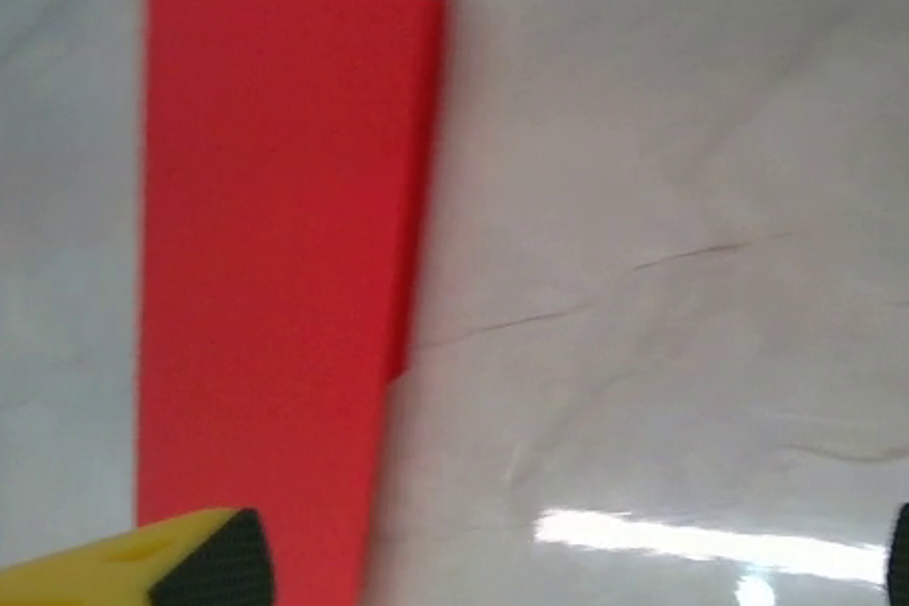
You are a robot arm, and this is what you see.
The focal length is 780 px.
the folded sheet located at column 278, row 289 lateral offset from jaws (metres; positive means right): -0.080
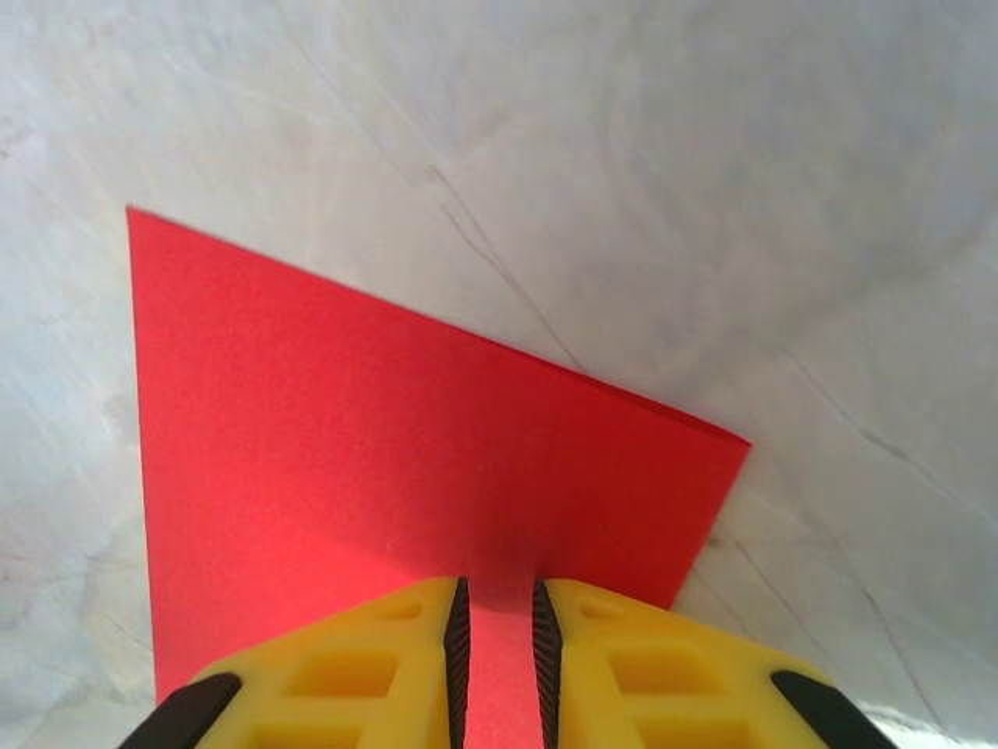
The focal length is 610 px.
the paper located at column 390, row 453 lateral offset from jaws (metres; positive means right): -0.017
